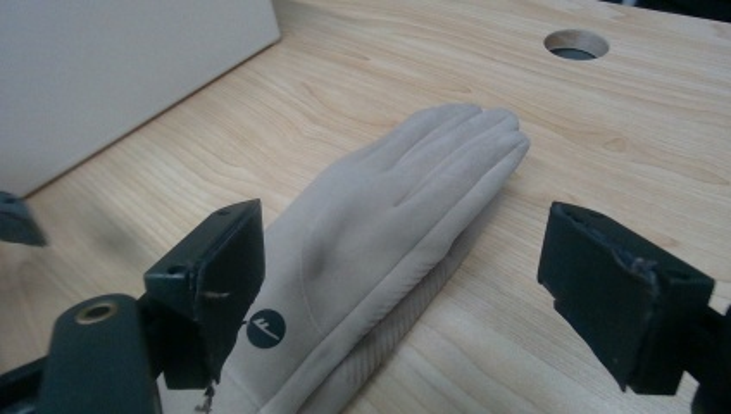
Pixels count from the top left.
the round dark logo z distance from camera: 14.7 centimetres
width (the round dark logo): 1.4 centimetres
